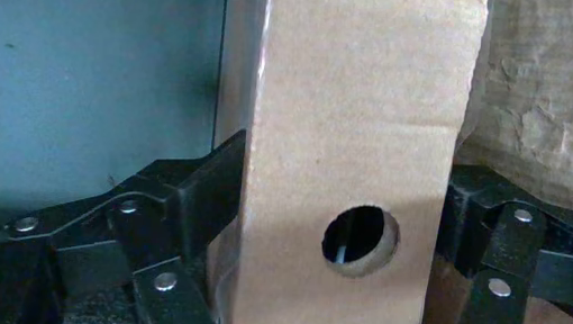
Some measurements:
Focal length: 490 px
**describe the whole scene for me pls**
A brown cardboard piece with a round hole sits between two black gripper fingers with silver fasteners. To the left is a plain blue-grey surface, and to the right is some wrinkled brown material.

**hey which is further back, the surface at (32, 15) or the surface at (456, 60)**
the surface at (32, 15)

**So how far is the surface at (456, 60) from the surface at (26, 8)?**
23.3 centimetres

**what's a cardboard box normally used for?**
packing, storing or shipping items

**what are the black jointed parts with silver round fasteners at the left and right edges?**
They're the fingers of the gripper.

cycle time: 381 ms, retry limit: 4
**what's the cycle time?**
381 ms

